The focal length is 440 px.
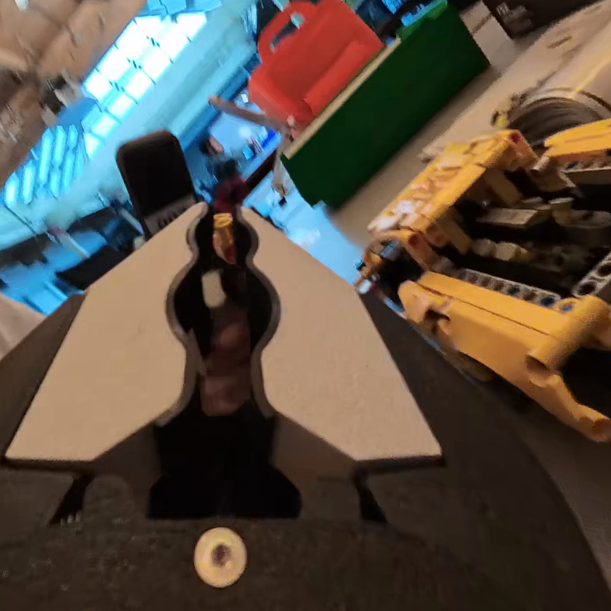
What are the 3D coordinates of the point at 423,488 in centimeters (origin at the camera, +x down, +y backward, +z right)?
(2.4, -6.7, 1.5)

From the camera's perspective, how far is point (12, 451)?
60 millimetres

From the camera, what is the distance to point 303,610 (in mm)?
50

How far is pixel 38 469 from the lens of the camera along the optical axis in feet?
0.197

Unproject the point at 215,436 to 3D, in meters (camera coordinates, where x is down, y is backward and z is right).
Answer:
(0.082, -0.285, -0.062)

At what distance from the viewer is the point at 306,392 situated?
7.7 cm

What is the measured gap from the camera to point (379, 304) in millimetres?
97

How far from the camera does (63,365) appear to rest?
74mm

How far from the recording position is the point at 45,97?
13.091 ft

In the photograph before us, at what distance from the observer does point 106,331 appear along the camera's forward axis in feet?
0.266

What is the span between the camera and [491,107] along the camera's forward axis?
0.450 meters
